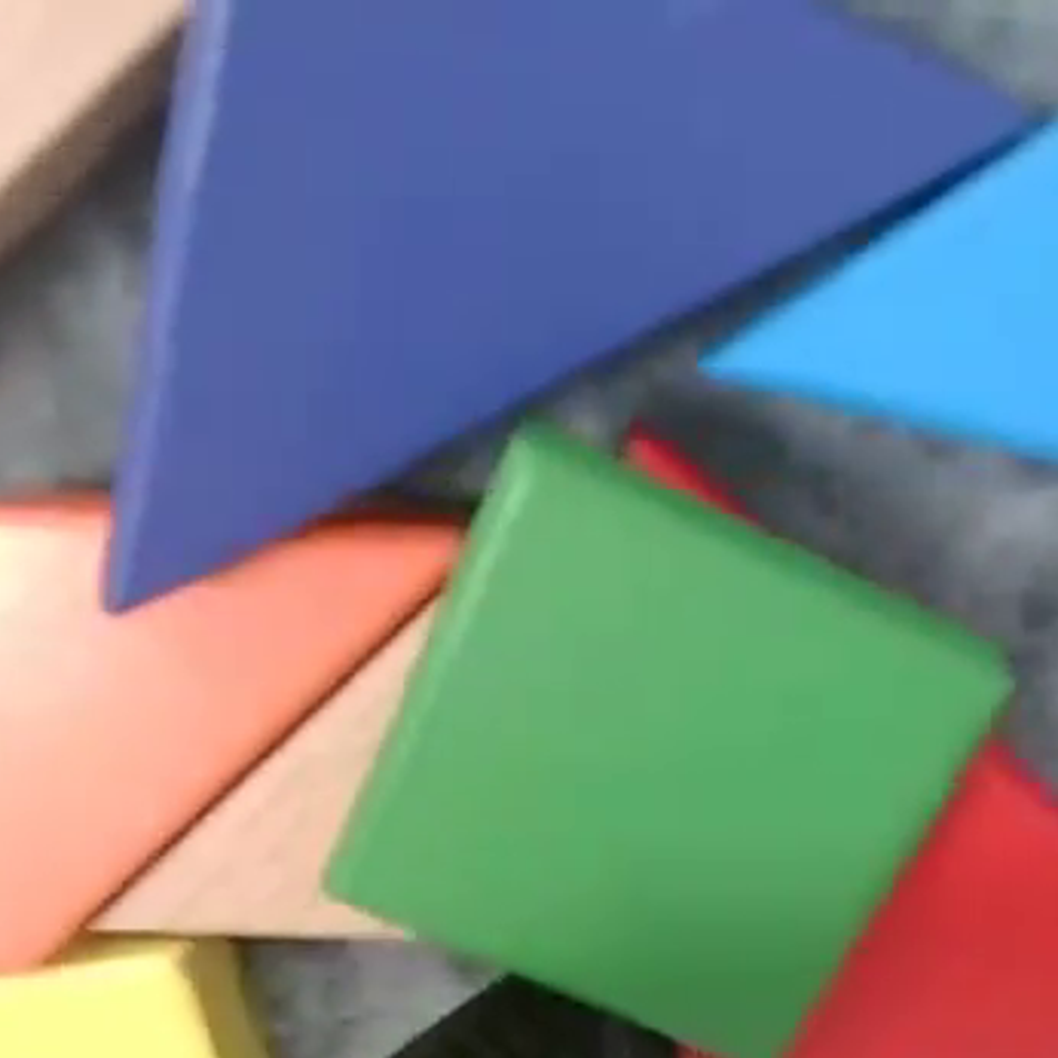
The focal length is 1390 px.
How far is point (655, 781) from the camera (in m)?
0.091
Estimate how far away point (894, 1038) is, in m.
0.112
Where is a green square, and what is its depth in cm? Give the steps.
Location: (680, 741)
Edges: (427, 655), (893, 879)
Span in the image = √((893 − 427)² + (879 − 655)²) = 517 px
True span ≈ 3.4 cm
Depth = focal length × true span ÷ span in the image = 1390 × 3.4 ÷ 517 = 9.1 cm
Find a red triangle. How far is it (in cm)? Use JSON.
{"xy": [1028, 1001], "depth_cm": 11.0}
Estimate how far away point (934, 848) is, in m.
0.105
